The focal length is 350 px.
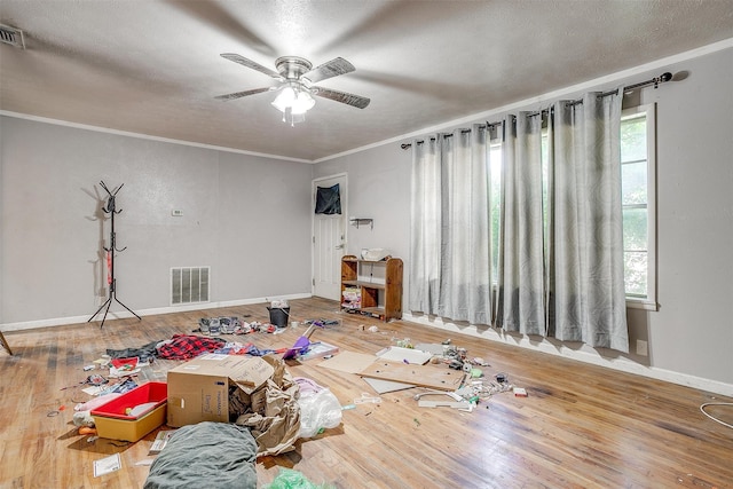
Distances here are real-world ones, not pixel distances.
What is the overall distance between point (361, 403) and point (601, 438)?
146 centimetres

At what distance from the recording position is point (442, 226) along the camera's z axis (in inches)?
173

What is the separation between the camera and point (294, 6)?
2193 millimetres

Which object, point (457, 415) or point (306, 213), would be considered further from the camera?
point (306, 213)

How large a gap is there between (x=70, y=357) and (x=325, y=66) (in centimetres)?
348

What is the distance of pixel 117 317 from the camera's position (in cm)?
484

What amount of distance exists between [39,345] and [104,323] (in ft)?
2.99

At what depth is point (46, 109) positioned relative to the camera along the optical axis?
159 inches

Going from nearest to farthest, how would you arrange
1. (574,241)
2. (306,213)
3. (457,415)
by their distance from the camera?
(457,415)
(574,241)
(306,213)

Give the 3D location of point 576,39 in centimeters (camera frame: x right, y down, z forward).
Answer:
(152, -149, 256)

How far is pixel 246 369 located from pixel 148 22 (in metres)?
2.39

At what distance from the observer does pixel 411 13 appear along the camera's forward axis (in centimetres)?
225

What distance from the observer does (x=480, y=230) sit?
3.98m

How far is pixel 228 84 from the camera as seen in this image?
330cm

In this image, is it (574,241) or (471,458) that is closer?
(471,458)

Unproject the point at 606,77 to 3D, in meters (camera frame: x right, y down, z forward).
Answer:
(2.13, -1.49, 3.13)

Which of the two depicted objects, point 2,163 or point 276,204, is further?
point 276,204

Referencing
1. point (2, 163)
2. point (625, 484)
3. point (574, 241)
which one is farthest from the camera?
point (2, 163)

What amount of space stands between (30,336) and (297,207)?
3.99 m

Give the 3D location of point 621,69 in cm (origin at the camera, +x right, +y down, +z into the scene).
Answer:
(217, -149, 301)

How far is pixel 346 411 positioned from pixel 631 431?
1.73 metres

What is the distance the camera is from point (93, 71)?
10.1ft

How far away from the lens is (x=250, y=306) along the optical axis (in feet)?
19.0
